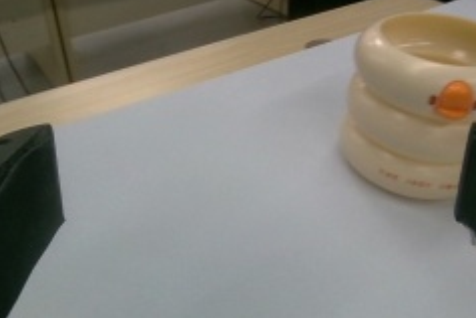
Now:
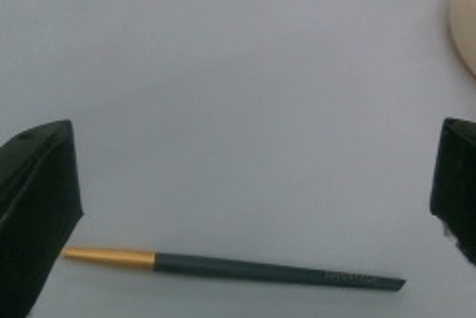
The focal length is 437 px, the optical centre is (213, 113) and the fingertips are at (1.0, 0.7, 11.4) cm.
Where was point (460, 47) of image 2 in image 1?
[357, 168]
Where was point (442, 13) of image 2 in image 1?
[340, 153]
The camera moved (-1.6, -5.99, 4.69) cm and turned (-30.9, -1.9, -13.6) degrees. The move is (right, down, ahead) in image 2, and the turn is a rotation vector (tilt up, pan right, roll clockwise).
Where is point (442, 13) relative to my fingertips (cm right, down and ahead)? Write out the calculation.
In image 1: (340, 153)
Lens distortion: small
Corrected for the turn = (340, 153) rotated by (30.9, 1.9, 13.6) degrees = (383, -60)
Shift in y = -60 − 13 = -73 px
Pixels from centre = -60 − 113 = -173 px
Depth = (focal length × move down − pixels from centre × move ahead) ÷ shift = (437 × (-5.99) − (-173) × 4.69) ÷ (-73) = (-2617.63 − (-811.37)) ÷ (-73) = -1806.26 ÷ (-73) = 24.7 cm
Right of the camera ≈ 13.0 cm
Down from the camera ≈ -5.8 cm
From the fingertips = (right, down, depth) − fingertips = (13.0, -5.8, 24.7) − (1.0, 0.7, 11.4) = (12.0, -6.5, 13.3) cm
Between the fingers? no
